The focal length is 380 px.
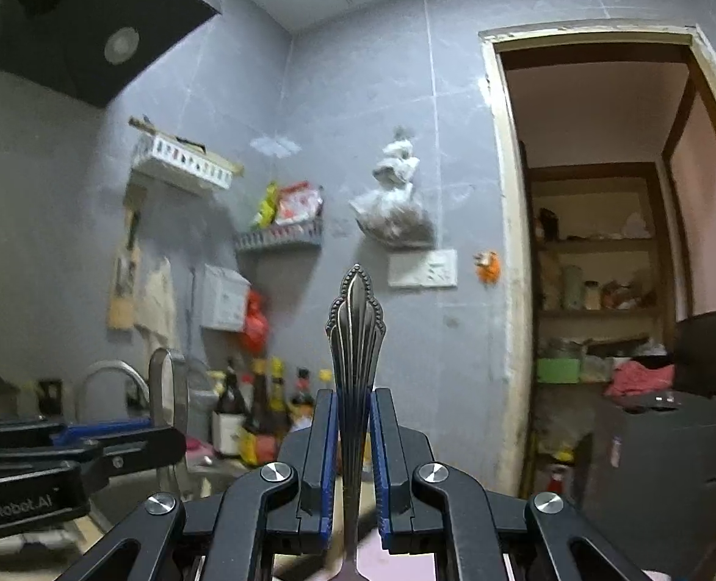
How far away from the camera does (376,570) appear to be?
409 mm

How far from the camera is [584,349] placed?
5.626 feet

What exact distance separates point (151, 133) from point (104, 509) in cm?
82.9

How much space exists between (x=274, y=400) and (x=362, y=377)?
0.848 m

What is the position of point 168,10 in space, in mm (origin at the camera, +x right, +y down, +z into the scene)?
(-305, -465, 426)

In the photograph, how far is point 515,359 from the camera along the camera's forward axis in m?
0.780

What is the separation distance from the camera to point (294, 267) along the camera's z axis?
1105mm

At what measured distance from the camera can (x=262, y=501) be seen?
0.067m

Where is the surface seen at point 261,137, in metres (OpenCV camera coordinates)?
(-0.330, -0.532, 1.196)

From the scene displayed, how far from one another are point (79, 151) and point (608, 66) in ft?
6.847

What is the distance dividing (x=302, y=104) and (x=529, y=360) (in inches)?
43.26

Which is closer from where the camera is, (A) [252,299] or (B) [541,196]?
(A) [252,299]

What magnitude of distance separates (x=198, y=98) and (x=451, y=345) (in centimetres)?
99.5

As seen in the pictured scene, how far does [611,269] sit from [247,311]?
191.4 cm

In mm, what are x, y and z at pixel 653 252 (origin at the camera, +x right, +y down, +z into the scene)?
(1658, -227, 1618)

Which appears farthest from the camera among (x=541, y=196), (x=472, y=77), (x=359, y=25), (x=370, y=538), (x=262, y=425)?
(x=541, y=196)

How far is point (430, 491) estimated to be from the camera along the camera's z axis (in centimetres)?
7.4

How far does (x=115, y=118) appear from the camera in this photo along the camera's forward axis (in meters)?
0.720

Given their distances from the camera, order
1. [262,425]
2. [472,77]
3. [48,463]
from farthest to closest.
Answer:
[472,77] → [262,425] → [48,463]

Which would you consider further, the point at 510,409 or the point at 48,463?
the point at 510,409

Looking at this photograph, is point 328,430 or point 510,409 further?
point 510,409

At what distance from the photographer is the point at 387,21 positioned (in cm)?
109.9

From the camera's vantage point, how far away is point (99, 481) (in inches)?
3.90
